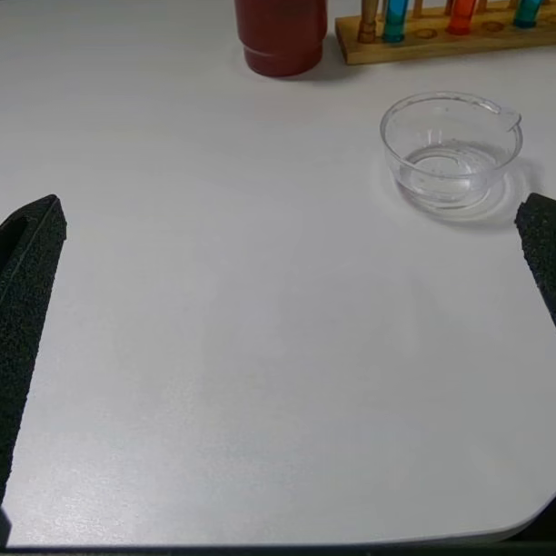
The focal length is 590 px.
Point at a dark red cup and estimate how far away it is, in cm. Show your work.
Position in the image: (280, 36)
Edge pixels: (235, 7), (325, 7)
Size in the image = 325 - 235 = 90 px
Actual size ≈ 7.2 cm
Distance from the camera = focal length · actual size / size in the image = 590 · 7.2 / 90 = 47.2 cm
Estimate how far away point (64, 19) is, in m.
0.600
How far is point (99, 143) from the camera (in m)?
0.457
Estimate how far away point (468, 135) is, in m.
0.423
